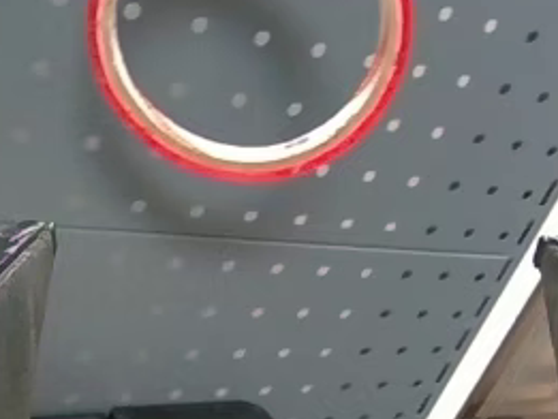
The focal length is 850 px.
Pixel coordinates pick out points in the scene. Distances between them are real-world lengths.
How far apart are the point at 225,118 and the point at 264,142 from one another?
2.1 cm

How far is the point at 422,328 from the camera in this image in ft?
1.400

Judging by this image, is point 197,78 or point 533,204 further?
point 533,204

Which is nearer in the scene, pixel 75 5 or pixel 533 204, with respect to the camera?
pixel 75 5

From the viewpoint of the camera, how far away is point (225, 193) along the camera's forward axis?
1.082 ft

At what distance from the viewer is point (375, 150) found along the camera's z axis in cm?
35.3

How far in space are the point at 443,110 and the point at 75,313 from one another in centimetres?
17.2

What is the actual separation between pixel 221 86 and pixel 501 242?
184mm

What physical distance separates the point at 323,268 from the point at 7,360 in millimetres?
280

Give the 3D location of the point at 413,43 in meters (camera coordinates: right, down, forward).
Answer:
(0.052, -0.065, 0.334)

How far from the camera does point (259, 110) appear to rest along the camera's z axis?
0.317m

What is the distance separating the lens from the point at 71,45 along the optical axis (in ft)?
0.891

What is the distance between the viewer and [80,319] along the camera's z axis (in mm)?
330

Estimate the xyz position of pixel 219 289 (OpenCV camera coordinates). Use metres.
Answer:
(-0.025, 0.033, 0.354)

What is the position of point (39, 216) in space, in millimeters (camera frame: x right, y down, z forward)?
(-86, 3, 298)

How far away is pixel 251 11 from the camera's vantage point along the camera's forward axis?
295 mm

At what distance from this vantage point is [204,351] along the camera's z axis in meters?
0.369

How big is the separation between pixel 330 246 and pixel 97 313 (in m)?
0.104

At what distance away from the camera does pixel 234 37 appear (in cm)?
29.7

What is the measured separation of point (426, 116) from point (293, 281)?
0.090m

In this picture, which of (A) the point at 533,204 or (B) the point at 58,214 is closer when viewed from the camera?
(B) the point at 58,214
